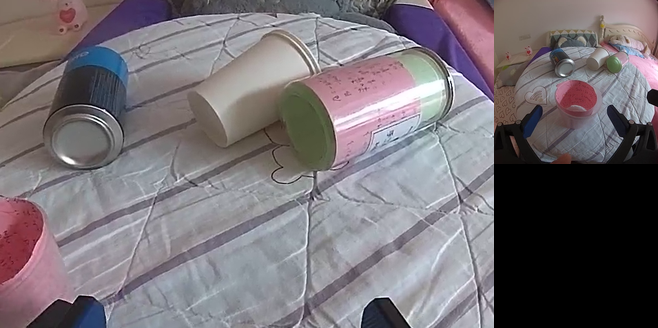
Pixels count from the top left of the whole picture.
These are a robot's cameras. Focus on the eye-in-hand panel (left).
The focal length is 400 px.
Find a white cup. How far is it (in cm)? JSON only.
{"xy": [249, 88], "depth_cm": 29.1}
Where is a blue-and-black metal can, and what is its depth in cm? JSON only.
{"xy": [91, 107], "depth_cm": 27.9}
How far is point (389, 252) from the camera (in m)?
0.233
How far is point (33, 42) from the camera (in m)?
1.198
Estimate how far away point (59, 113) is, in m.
0.276
